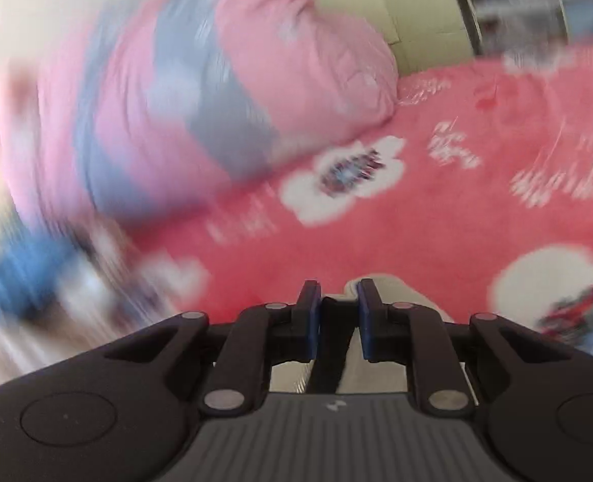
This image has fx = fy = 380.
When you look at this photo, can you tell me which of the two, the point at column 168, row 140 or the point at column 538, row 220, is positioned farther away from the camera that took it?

point at column 168, row 140

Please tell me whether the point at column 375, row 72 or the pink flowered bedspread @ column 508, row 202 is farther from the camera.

point at column 375, row 72

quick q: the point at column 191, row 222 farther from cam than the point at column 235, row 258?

Yes

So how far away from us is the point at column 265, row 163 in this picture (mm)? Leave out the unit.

753

